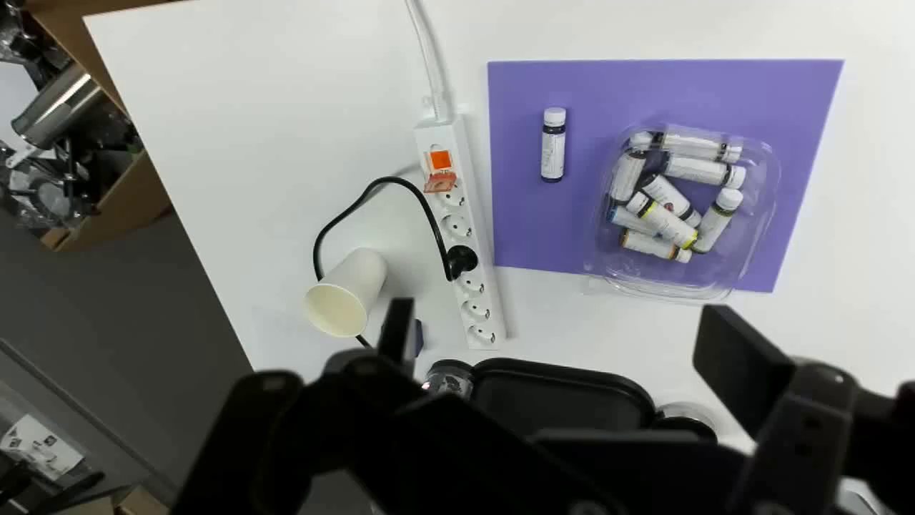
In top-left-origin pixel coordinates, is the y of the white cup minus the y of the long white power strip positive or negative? Positive.
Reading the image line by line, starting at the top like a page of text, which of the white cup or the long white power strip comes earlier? The long white power strip.
